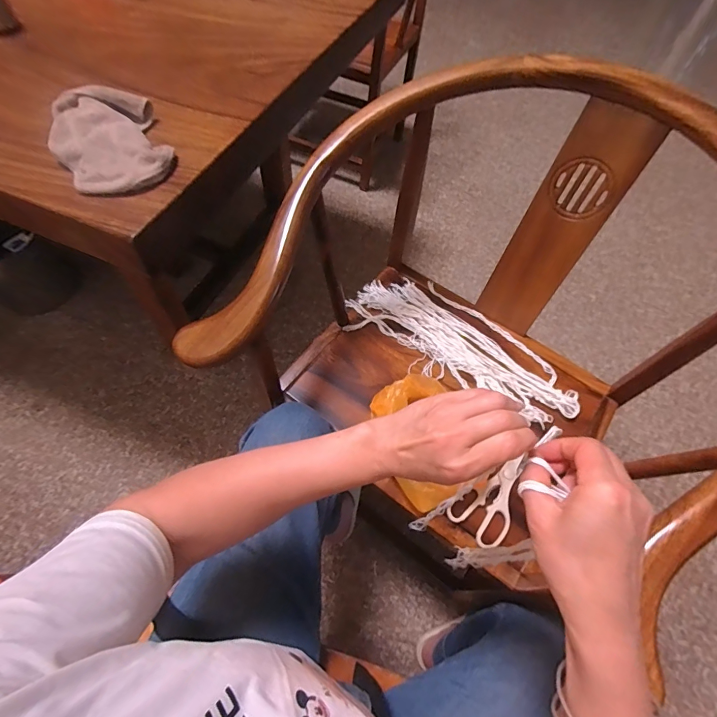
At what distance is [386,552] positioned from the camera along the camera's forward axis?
100.6cm

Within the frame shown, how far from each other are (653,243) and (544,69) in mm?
1456

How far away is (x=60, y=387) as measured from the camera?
126.9cm

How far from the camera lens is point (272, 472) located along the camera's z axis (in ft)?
1.11

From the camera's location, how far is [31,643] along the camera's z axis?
0.682 feet

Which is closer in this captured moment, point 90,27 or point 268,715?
point 268,715

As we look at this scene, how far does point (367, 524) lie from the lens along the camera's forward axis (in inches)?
40.60

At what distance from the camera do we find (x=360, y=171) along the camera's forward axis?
1.69 meters

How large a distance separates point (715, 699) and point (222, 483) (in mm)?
1212

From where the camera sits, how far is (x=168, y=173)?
1.627 feet

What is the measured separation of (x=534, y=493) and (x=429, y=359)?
0.49 meters

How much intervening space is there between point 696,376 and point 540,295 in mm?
963

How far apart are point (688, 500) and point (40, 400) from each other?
1.54 meters

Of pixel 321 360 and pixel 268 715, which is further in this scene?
pixel 321 360

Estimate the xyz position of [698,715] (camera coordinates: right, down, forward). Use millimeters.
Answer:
(722, 758, 860)

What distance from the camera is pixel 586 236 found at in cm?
64.6

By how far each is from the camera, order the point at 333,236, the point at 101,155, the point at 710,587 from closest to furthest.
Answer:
the point at 101,155 < the point at 710,587 < the point at 333,236

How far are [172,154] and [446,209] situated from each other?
54.56 inches

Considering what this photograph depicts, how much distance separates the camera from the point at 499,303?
0.79 m

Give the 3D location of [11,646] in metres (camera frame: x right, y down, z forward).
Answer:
(-0.174, 0.144, 0.203)

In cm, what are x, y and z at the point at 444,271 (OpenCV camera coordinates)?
(31.9, -32.3, 150.7)

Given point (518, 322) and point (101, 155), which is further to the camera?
point (518, 322)

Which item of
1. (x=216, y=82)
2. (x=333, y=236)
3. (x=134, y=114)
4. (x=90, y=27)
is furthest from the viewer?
(x=333, y=236)
